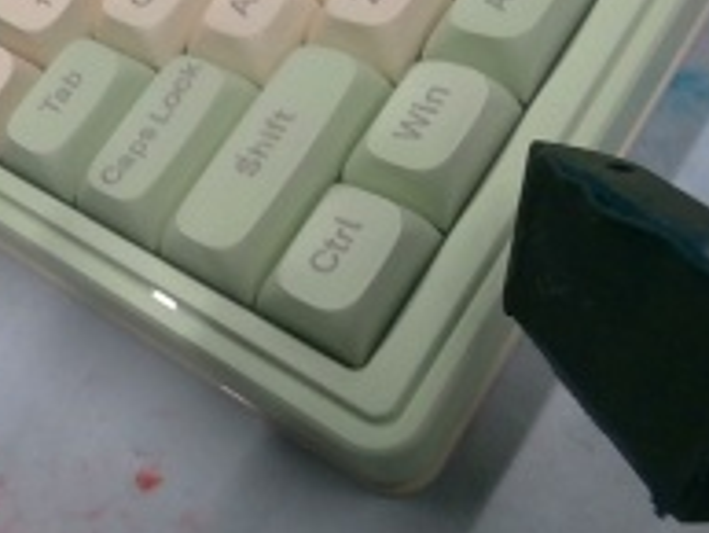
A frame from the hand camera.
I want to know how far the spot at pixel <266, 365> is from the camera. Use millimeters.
The depth is 114 millimeters.
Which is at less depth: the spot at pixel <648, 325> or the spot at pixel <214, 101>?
The spot at pixel <648, 325> is closest.
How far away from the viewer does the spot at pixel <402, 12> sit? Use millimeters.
It's roughly 125 millimeters from the lens.
